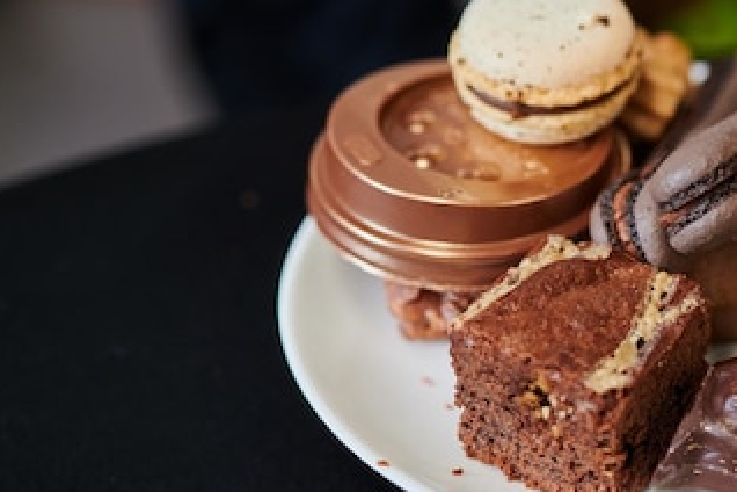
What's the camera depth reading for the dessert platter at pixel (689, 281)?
Roughly 48.4 cm

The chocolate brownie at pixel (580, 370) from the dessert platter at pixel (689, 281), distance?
Roughly 3.9 cm

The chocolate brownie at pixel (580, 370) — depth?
Roughly 46.2 cm

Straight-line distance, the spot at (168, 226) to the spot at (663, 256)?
Roughly 16.8 cm

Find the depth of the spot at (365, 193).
Roughly 50.9 cm

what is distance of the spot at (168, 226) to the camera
Roughly 58.6 cm

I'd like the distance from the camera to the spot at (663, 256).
Roughly 49.7 cm

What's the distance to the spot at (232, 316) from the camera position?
Roughly 55.4 cm

